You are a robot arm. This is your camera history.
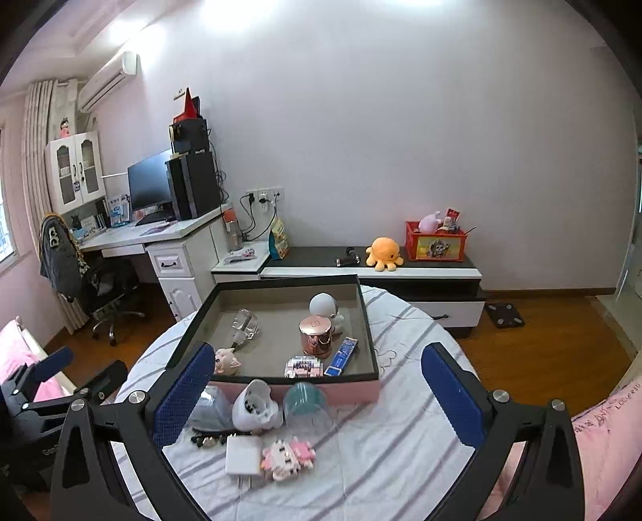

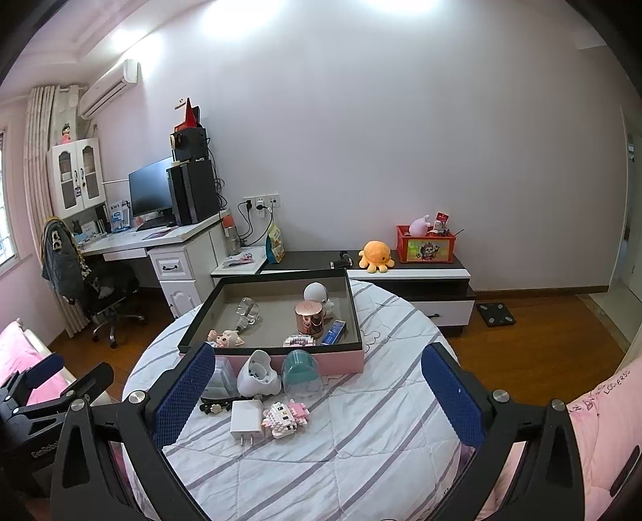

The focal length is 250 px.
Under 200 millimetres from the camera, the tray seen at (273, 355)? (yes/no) no
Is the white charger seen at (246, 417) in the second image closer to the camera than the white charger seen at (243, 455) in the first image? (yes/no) no
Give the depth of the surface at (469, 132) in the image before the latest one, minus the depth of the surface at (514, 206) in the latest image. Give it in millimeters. -191 millimetres
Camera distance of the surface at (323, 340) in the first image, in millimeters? 335 millimetres
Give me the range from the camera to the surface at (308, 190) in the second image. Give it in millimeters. 1458 millimetres
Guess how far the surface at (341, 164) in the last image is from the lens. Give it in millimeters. 1359 millimetres
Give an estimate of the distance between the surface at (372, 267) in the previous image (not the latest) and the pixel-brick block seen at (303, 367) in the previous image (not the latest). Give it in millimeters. 993 millimetres
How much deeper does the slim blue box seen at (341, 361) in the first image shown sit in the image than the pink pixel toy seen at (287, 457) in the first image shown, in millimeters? 123 millimetres
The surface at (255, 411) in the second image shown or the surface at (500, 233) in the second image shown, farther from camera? the surface at (500, 233) in the second image shown
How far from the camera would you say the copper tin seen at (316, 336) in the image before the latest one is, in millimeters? 329 millimetres
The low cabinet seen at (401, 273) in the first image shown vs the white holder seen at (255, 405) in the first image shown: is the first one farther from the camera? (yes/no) yes
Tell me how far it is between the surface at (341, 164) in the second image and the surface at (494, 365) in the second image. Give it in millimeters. 1458 millimetres
